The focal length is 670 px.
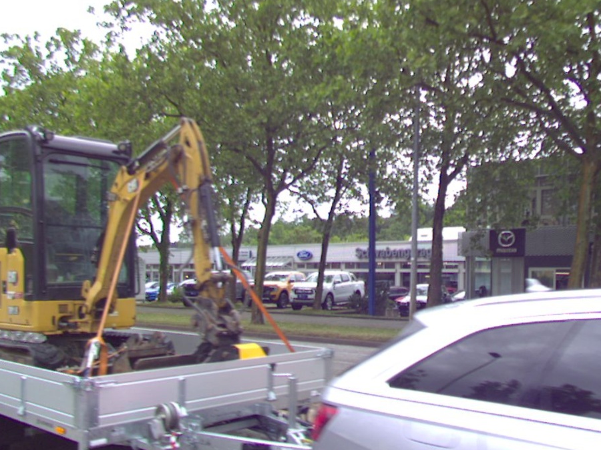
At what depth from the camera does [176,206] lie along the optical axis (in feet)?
16.6

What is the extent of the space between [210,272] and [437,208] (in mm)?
20327

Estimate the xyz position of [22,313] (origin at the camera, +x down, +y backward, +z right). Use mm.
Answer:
(784, -6324, -2485)

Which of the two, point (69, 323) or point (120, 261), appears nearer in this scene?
point (120, 261)

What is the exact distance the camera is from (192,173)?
16.9 feet

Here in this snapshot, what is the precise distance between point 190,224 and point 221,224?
226 millimetres

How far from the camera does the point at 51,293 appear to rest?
625 centimetres

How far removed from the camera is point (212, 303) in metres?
4.86

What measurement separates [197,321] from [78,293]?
1.93m

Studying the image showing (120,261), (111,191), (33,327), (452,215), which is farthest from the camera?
(452,215)

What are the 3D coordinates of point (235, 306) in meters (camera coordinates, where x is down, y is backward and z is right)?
(0.58, -4.92, -0.47)

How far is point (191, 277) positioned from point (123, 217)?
49.6 inches

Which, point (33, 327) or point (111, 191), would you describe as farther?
point (33, 327)

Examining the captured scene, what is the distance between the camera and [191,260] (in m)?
4.99

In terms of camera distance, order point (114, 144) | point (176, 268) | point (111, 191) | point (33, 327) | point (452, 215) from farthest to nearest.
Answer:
1. point (452, 215)
2. point (114, 144)
3. point (33, 327)
4. point (111, 191)
5. point (176, 268)

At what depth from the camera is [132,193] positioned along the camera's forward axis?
576 cm

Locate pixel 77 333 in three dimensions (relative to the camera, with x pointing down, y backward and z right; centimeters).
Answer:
(96, -622, -198)

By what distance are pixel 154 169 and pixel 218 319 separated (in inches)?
54.5

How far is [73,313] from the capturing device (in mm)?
6381

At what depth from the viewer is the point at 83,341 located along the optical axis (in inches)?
250

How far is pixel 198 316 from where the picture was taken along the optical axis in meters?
4.86

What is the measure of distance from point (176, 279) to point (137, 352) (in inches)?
91.6

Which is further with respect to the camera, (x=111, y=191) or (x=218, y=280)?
(x=111, y=191)
